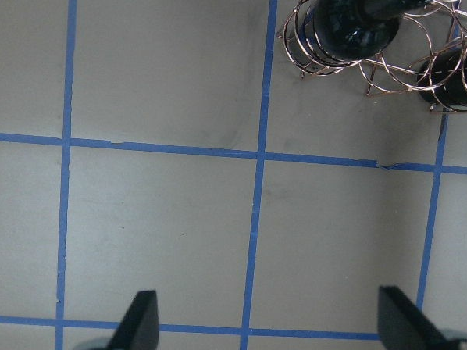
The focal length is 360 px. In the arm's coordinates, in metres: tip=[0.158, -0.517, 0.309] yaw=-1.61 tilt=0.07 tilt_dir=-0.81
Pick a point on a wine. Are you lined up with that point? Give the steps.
Wine: pixel (452, 95)
Where the gripper would land: (237, 197)
Error right in the image ≈ 0.234 m
Error up in the image ≈ 0.119 m
Image right, in the arm's axes = (cos(yaw), sin(yaw)) = (cos(-1.61), sin(-1.61)) = (-0.039, -0.999)
Image up, in the arm's axes = (-sin(yaw), cos(yaw)) = (0.999, -0.039)
Move = error right × image right + error up × image up = 0.234 × (-0.039, -0.999) + 0.119 × (0.999, -0.039) = (0.110, -0.238) m
New position = tip + move = (0.158, -0.517) + (0.110, -0.238) = (0.268, -0.755) m
Length of the move = √(0.110² + (-0.238)²) = 0.262 m
Lined up (within 0.02 m)? 0.262 ≥ 0.02, so no
